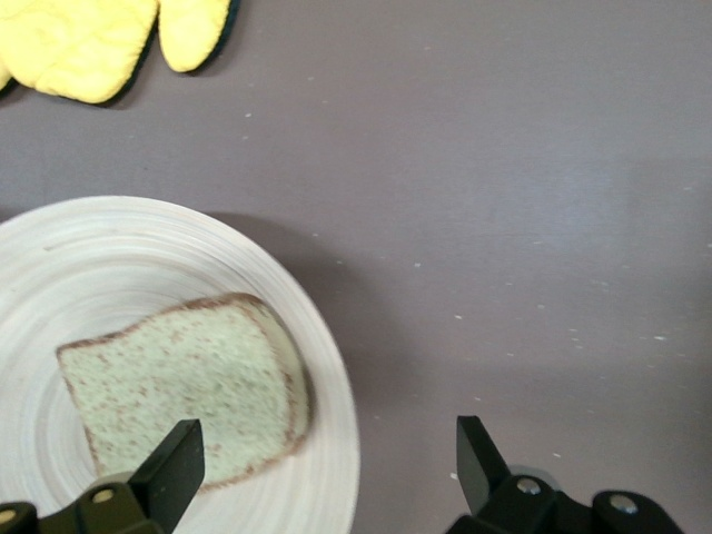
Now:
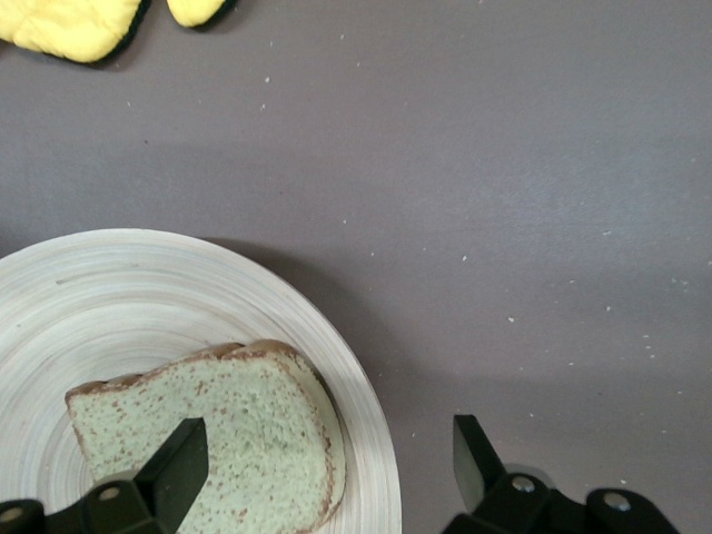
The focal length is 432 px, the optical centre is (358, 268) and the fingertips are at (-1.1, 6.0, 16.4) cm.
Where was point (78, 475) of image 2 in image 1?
[71, 424]
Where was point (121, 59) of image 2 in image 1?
[125, 100]
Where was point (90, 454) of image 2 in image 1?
[80, 402]
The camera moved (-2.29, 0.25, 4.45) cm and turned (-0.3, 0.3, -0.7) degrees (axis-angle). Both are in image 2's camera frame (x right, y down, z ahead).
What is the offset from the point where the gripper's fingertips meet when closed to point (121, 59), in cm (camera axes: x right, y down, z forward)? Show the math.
In image 1: (125, 100)
Lens distortion: small
Corrected for the turn = (125, 100) rotated by (0.3, -0.3, 0.7) degrees = (124, 94)
Shift in y = 94 - 59 = 35 px
Pixels from centre = 94 - 268 = -174 px
Depth = (focal length · move down - pixels from centre · move ahead) / shift = (432 · 0.25 - (-174) · 4.45) / 35 = (108 - (-774.3)) / 35 = 882.3 / 35 = 25.2 cm
Right of the camera ≈ -14.0 cm
Down from the camera ≈ -12.4 cm
From the fingertips = (right, down, depth) - fingertips = (-14.0, -12.4, 25.2) - (-1.1, 6.0, 16.4) = (-12.9, -18.4, 8.8) cm
Is that point where the fingertips would close? no
